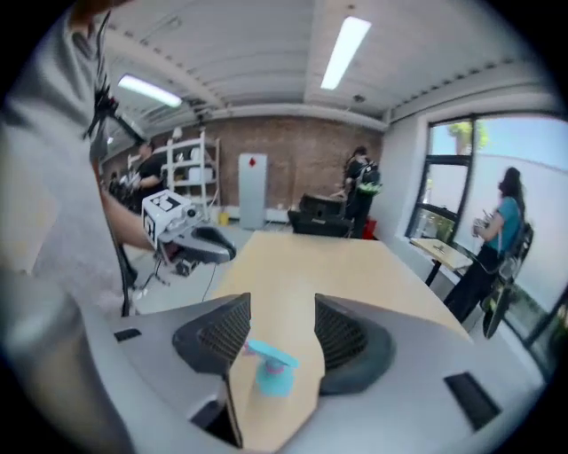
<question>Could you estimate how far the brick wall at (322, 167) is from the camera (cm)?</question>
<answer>279 centimeters</answer>
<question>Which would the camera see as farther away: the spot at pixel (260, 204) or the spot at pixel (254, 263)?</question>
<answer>The spot at pixel (260, 204)</answer>
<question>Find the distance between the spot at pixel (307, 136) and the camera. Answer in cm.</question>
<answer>255 centimeters</answer>
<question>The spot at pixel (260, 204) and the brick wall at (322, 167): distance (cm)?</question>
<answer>162 centimeters</answer>
